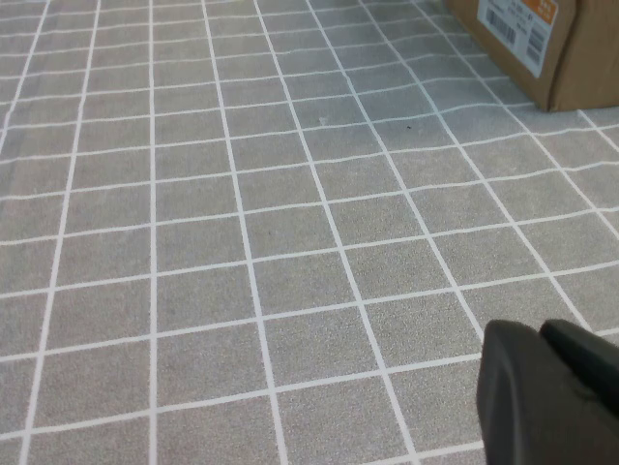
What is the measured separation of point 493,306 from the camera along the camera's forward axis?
0.279 meters

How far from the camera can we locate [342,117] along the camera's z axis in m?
0.406

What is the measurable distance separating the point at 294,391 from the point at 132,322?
86 mm

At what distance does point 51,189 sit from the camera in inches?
13.82

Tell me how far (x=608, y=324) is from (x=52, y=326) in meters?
0.256

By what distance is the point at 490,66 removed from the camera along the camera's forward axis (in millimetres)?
456

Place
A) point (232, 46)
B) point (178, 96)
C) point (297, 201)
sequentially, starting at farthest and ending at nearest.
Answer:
point (232, 46) → point (178, 96) → point (297, 201)

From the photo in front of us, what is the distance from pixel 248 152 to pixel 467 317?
0.586 feet

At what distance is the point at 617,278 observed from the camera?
29.2cm

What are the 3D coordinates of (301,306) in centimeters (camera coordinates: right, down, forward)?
(-0.2, 2.9, 28.1)

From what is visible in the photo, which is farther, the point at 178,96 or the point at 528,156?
the point at 178,96

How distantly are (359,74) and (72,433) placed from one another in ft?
1.076

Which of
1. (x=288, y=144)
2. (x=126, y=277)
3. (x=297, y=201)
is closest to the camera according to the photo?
(x=126, y=277)

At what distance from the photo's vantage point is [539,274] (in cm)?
29.4

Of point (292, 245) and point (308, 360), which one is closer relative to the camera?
point (308, 360)

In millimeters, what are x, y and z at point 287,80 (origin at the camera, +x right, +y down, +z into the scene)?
(-14, -125, 446)

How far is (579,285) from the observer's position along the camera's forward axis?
289mm

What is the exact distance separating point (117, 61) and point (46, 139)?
0.375 ft

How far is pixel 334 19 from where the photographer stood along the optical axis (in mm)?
527

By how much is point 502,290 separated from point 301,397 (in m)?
0.114

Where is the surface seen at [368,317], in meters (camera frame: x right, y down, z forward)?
(0.029, 0.034, 0.275)

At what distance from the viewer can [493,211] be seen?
330 millimetres

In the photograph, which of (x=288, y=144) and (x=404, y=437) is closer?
(x=404, y=437)
